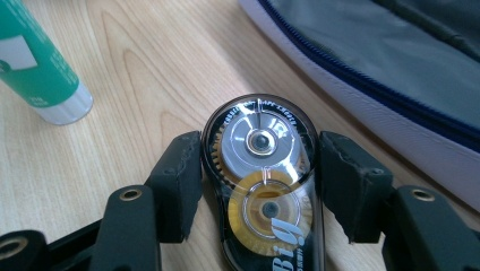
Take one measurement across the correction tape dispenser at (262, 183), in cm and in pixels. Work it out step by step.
True size ≈ 3.7 cm
Opposite edges: (214, 188), (319, 179)
Apparent size = √((319 − 214)² + (188 − 179)²) = 105 px
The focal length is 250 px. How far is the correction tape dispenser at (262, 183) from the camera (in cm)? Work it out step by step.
Distance = focal length × true size ÷ apparent size = 250 × 3.7 ÷ 105 = 8.8 cm
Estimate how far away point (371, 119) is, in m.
0.094
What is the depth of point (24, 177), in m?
0.111
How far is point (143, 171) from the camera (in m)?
0.113
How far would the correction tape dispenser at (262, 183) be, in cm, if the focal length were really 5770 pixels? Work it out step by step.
Distance = focal length × true size ÷ apparent size = 5770 × 3.7 ÷ 105 = 203.3 cm
